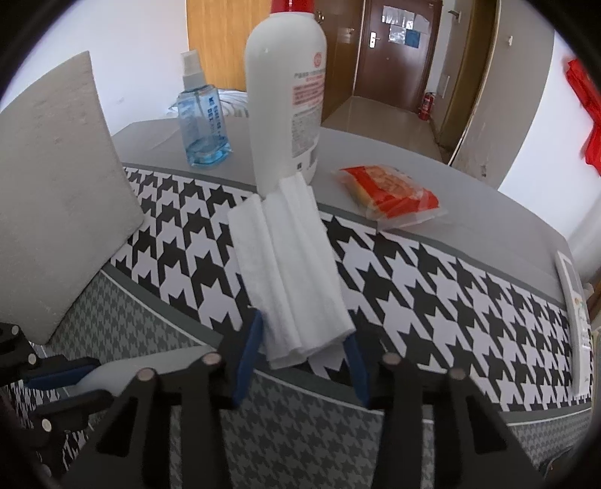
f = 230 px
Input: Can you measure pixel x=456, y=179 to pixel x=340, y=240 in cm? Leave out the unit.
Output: 20.0
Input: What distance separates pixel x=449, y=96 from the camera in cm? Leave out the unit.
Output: 165.1
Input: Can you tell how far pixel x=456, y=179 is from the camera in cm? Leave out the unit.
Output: 23.0
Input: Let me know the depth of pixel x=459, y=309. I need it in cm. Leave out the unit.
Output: 13.2
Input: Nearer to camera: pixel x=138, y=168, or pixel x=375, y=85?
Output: pixel x=138, y=168
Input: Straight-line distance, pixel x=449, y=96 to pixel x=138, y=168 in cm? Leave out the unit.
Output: 281.2
